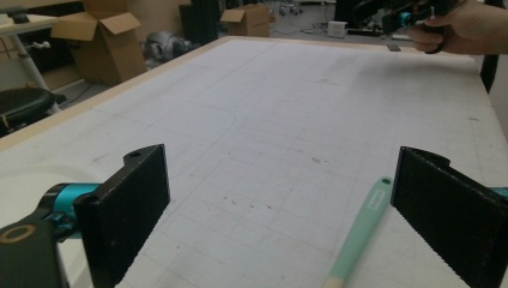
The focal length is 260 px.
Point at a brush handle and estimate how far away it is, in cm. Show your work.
Pixel: (358, 233)
Opposite edges: (351, 229), (369, 239)
Span in the image = √((369 − 351)² + (239 − 229)²) = 21 px
Real span ≈ 1.4 cm
Depth = focal length × real span ÷ span in the image = 260 × 1.4 ÷ 21 = 17.3 cm
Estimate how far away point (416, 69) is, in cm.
43.0
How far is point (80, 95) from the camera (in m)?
2.14
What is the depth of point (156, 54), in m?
2.48
